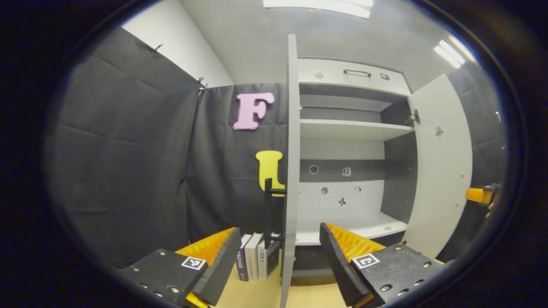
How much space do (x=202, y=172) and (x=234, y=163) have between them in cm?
23.5

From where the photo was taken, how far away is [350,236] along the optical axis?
0.371 feet

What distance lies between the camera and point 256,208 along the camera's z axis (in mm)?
899

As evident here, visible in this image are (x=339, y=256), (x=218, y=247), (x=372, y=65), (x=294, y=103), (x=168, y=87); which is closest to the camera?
(x=339, y=256)

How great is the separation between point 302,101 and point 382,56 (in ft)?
6.750

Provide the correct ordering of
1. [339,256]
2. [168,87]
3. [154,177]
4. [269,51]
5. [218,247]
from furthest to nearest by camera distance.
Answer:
[269,51], [168,87], [154,177], [218,247], [339,256]

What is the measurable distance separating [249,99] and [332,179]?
0.900 metres

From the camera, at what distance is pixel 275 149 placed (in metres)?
0.994

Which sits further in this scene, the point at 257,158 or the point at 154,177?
the point at 257,158

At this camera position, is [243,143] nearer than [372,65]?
No

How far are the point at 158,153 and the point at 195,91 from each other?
26.42 inches

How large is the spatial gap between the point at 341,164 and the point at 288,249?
59.1cm

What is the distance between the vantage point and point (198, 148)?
3.181 feet

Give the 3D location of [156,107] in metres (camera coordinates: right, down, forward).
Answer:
(-0.714, -0.317, 0.666)

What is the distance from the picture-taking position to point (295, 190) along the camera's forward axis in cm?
22.0

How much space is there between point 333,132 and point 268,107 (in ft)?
2.196

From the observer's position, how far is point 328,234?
4.95 inches

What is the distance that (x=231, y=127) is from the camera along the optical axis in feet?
3.388

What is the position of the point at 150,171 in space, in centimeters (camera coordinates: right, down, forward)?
(-67.3, 10.9, 61.2)

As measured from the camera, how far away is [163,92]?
0.711 metres

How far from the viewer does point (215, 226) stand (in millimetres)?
856

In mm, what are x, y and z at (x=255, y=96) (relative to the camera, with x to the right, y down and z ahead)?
(-148, -528, 1132)

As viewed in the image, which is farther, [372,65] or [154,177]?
[154,177]
